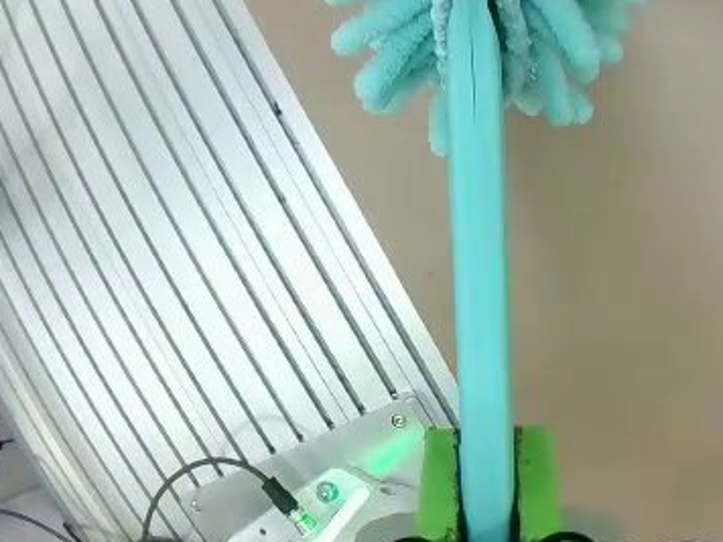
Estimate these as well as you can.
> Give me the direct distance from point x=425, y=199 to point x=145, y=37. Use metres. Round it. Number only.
0.32
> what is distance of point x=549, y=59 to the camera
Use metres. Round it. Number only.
0.14
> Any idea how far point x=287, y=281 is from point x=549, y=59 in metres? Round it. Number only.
0.42
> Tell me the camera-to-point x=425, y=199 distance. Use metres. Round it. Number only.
0.34
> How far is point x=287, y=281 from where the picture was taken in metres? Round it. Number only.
0.54
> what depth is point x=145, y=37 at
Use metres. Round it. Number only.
0.53
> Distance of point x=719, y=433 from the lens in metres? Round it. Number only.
0.31
